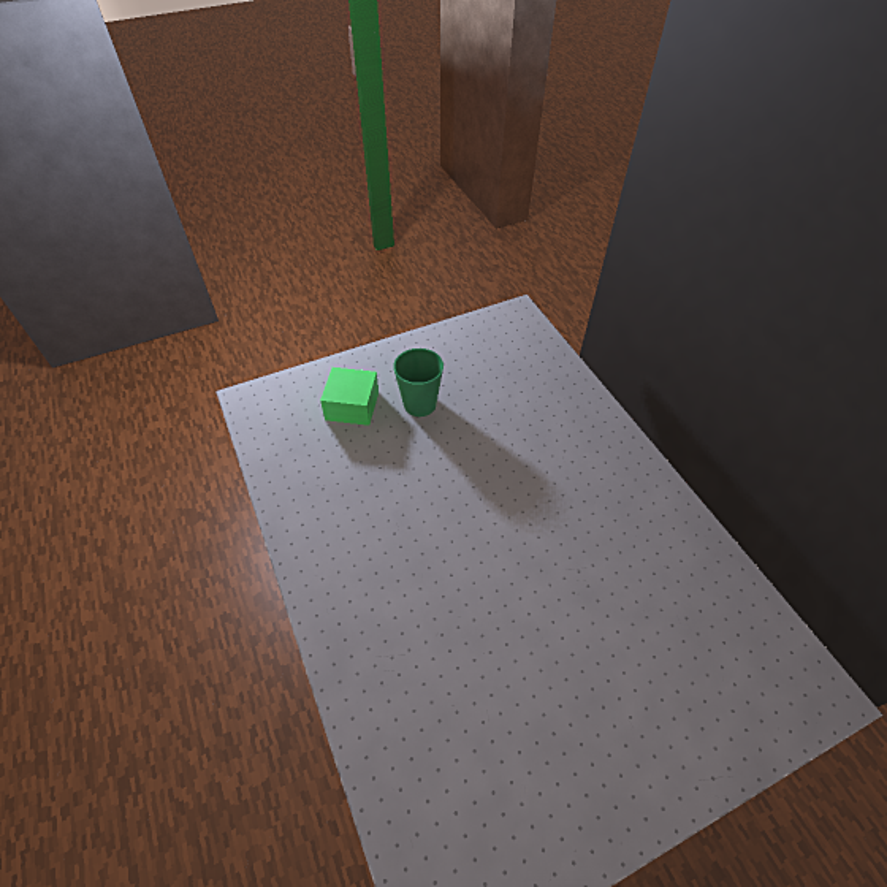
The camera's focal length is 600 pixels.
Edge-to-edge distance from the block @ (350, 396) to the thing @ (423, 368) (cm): 4.2
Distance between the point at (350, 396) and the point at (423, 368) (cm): 13.4
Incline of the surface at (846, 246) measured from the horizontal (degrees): 90
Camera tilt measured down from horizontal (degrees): 53
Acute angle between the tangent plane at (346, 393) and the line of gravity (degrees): 90
